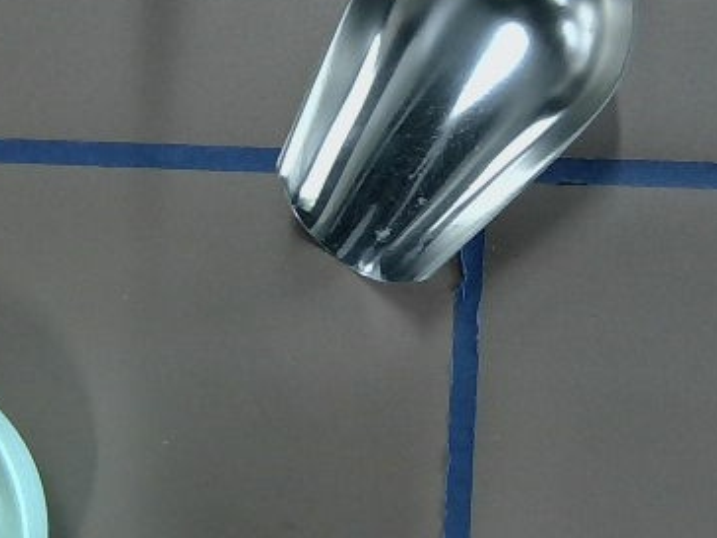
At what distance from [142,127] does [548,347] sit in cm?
18.0

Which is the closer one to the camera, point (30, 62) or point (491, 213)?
point (491, 213)

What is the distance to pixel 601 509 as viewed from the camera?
1.076 ft

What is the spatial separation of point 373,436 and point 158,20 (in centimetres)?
18.6

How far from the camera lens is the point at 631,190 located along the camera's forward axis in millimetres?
336

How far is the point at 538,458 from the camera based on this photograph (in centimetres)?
33.2

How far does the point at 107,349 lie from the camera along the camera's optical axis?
14.15 inches

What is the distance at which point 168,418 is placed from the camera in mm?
354

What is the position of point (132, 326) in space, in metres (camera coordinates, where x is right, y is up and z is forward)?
(-0.088, -0.022, 0.359)

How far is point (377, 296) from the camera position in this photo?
13.61 inches

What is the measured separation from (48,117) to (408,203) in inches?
6.05

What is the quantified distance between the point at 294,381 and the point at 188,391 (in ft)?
0.137

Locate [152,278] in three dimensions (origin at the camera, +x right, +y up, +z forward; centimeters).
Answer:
(-8.0, -0.4, 35.9)

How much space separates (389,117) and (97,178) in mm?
122

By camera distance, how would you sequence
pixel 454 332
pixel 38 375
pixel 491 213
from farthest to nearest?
pixel 38 375 → pixel 454 332 → pixel 491 213

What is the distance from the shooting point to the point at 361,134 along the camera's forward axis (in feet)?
1.081

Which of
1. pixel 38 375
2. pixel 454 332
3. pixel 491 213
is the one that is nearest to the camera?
pixel 491 213

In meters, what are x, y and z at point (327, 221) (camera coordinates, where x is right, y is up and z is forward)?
(-0.011, 0.018, 0.338)

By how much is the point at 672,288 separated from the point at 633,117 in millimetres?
66

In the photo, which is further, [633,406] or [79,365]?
[79,365]

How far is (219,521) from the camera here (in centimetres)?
34.7

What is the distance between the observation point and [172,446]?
13.88 inches

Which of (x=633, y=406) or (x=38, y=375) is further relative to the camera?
(x=38, y=375)
